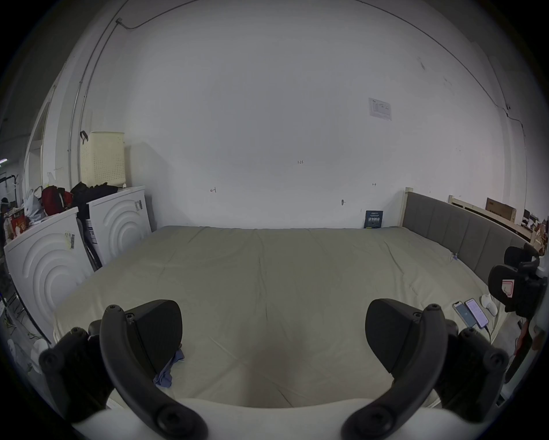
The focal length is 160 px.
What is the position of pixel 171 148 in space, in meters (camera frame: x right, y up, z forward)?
(-0.826, 0.576, 1.067)

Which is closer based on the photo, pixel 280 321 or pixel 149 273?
pixel 280 321

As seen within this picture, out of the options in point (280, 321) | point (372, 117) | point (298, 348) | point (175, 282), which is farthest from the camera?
point (372, 117)

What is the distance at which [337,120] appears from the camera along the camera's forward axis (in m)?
1.004

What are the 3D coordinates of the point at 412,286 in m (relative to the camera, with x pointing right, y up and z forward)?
(0.568, -0.273, 0.484)

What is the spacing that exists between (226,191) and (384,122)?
1.391 meters

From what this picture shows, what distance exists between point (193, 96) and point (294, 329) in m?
1.535

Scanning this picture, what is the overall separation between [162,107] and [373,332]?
1.658m

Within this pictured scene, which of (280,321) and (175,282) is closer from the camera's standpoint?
(280,321)

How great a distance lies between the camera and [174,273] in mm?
591

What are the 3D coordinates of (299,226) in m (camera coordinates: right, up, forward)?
(0.192, -0.048, 1.248)

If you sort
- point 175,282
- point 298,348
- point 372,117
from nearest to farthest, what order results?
point 298,348, point 175,282, point 372,117

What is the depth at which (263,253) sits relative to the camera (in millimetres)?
800

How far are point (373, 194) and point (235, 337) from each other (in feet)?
4.323

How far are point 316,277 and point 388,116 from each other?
4.520 ft

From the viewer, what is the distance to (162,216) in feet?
4.072

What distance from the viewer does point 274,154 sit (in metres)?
1.093

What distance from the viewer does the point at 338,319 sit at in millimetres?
413

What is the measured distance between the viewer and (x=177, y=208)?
122.0 cm

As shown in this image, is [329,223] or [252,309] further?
[329,223]

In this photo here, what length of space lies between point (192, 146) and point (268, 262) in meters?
1.021

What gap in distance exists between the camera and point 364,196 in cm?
117.3

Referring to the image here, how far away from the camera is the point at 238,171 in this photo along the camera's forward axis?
1.132 m
